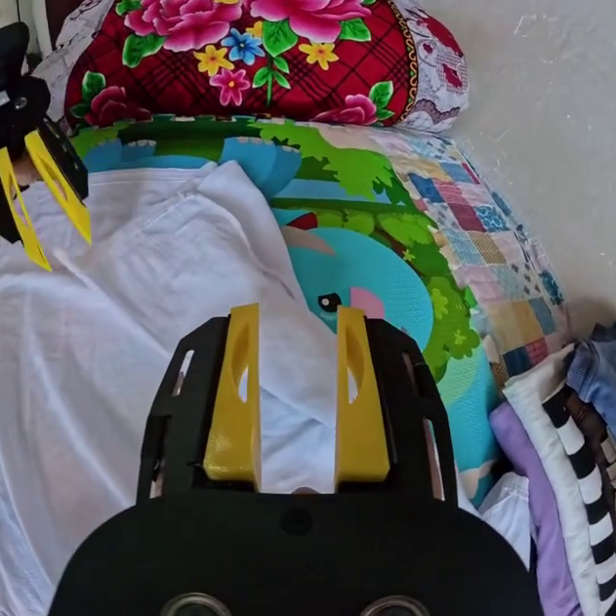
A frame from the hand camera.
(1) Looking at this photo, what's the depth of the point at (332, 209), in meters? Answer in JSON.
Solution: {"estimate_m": 0.32}
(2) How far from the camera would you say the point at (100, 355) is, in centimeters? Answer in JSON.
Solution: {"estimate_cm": 18}
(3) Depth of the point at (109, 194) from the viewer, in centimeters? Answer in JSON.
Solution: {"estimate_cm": 25}
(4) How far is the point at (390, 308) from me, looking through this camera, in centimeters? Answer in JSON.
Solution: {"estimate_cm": 27}
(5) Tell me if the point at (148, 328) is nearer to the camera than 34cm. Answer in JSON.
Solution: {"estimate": true}
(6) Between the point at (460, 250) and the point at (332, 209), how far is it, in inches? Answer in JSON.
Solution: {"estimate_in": 8}
